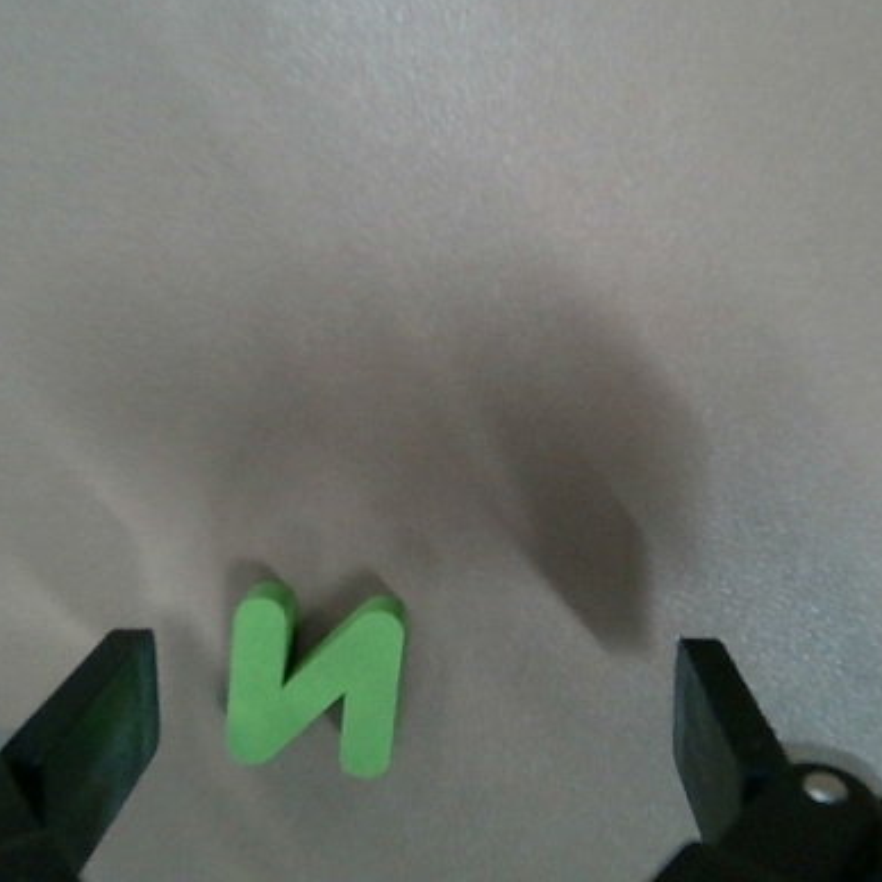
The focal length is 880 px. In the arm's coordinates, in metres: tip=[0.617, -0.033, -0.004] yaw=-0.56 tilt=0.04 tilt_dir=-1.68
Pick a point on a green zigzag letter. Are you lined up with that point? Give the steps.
Green zigzag letter: pixel (353, 667)
Spot straight below the gripper: (418, 673)
Gap right in the image ≈ -0.012 m
Gap up in the image ≈ 0.006 m
Image right, in the arm's axes = (cos(yaw), sin(yaw)) = (cos(-0.56), sin(-0.56)) = (0.847, -0.531)
Image up, in the arm's axes = (-sin(yaw), cos(yaw)) = (0.531, 0.847)
Move = gap right * image right + gap up * image up = -0.012 * (0.847, -0.531) + 0.006 * (0.531, 0.847) = (-0.007, 0.011) m
Goal = tip + move = (0.617, -0.033) + (-0.007, 0.011) = (0.610, -0.022) m
Distance to move = sqrt((-0.007)^2 + 0.011^2) = 0.013 m
Lined up (within 0.02 m)? 0.013 < 0.02, so yes
